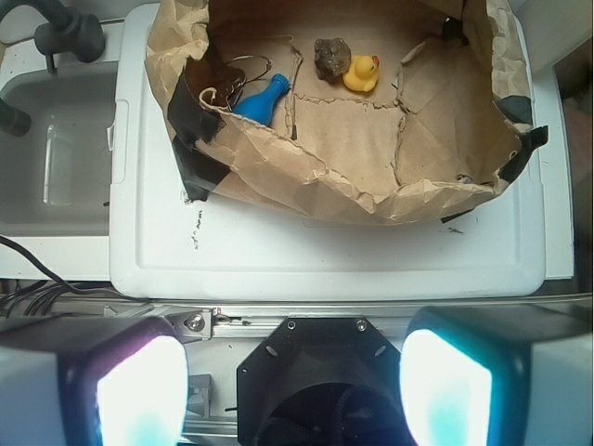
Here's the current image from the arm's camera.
> Guess how far pixel (64, 265) is from the lens. Use inches. Digits only.
11.1
> I'd like the distance from the camera to pixel (293, 91). Use inches. Digits only.
11.1
> Estimate the real-world distance between pixel (190, 192) and pixel (111, 299). Use inches. Digits only.
5.0
